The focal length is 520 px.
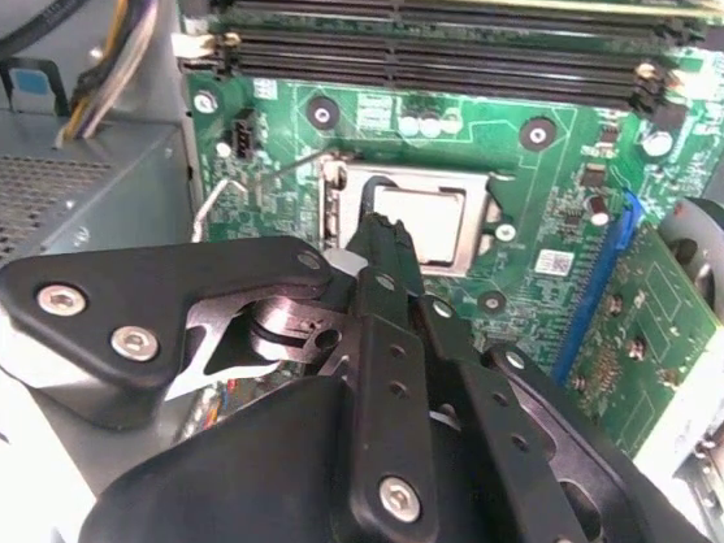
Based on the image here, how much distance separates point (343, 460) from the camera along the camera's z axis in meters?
0.068

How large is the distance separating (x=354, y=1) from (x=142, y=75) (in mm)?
91

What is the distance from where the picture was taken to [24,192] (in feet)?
0.515

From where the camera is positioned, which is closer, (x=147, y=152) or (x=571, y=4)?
(x=571, y=4)

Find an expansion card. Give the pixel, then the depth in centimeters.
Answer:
(654, 325), 16.1 centimeters

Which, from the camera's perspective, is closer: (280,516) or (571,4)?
(280,516)

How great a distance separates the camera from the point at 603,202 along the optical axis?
0.189 meters

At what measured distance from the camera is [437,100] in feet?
0.587

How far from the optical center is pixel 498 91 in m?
0.169

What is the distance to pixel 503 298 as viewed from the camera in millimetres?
224

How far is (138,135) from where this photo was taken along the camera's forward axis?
194 mm

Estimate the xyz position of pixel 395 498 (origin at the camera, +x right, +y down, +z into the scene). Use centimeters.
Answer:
(0.4, 2.8, 6.3)

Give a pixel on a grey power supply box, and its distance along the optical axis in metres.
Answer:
[17,194], 0.155 metres

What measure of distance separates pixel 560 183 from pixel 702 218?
0.050m

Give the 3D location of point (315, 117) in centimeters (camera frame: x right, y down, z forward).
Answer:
(-1.7, -5.6, 18.7)

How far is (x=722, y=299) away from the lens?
13.8 centimetres

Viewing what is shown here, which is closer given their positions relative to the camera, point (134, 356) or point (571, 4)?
point (134, 356)

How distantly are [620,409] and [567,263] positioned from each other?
0.061m

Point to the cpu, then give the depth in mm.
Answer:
[432, 226], 199 mm

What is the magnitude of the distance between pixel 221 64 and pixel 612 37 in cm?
12.1
